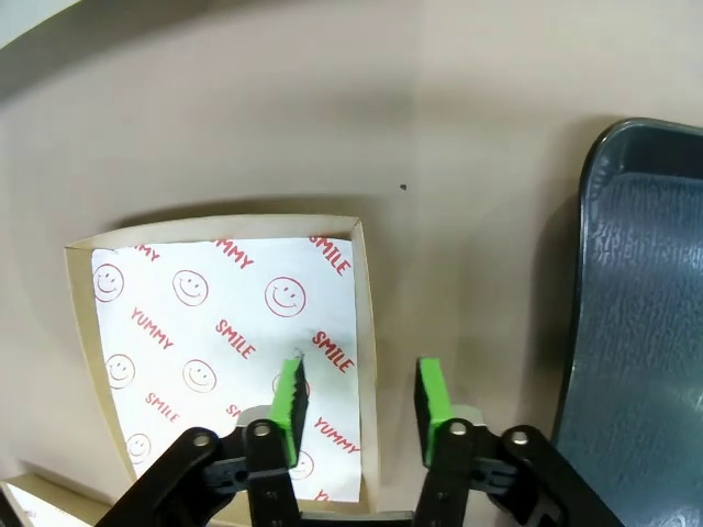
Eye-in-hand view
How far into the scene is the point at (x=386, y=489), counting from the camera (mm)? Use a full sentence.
From the viewpoint of this photo, the point at (x=386, y=489) is 185 mm away.
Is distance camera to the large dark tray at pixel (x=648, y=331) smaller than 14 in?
yes
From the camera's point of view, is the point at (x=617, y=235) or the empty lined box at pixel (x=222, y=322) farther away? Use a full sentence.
Seen from the camera, of the empty lined box at pixel (x=222, y=322) and the point at (x=617, y=235) the further one is the empty lined box at pixel (x=222, y=322).
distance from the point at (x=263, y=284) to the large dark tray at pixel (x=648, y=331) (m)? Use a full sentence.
The Euclidean distance from the point at (x=263, y=284) to the large dark tray at pixel (x=648, y=331) measures 0.177 m.
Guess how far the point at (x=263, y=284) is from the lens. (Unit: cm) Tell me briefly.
The depth of the point at (x=263, y=284) is 16.7 cm.
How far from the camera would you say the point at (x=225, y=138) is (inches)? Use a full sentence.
The distance between the lens and the point at (x=225, y=138) is 6.1 in.
